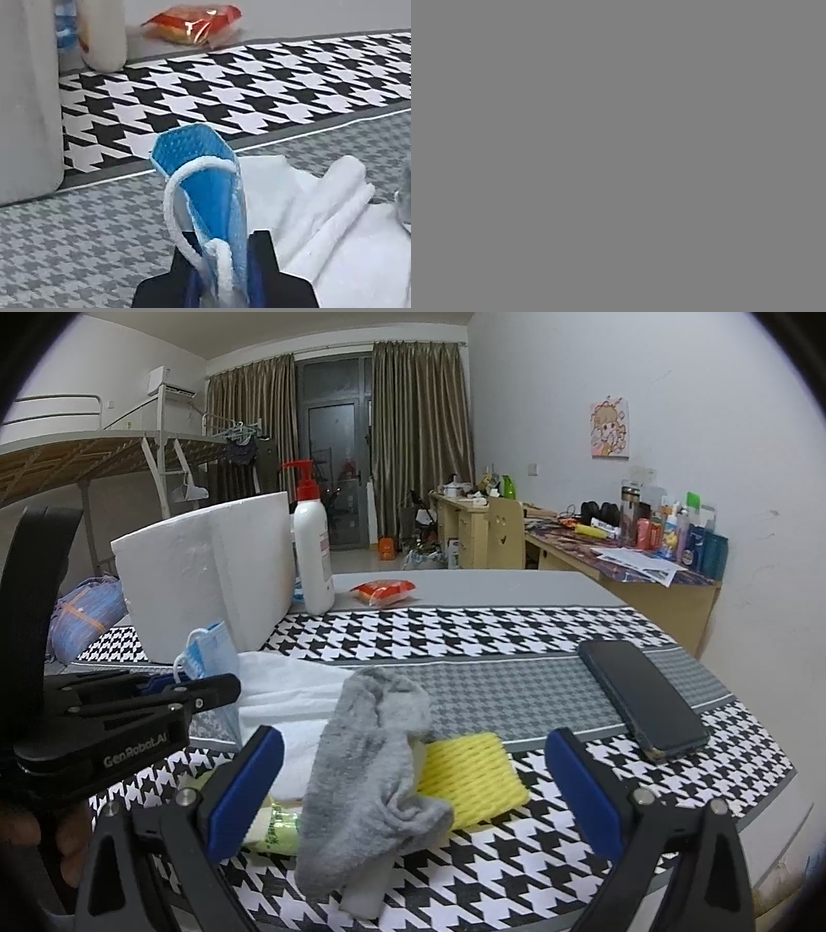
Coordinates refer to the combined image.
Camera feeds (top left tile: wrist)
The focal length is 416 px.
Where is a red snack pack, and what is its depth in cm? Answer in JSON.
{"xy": [193, 24], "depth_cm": 34.6}
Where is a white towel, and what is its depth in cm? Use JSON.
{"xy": [341, 234], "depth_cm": 17.0}
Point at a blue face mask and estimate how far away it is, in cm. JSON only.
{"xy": [203, 187], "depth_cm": 10.6}
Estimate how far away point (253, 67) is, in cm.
33.2
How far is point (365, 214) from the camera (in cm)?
18.3
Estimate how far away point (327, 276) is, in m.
0.156
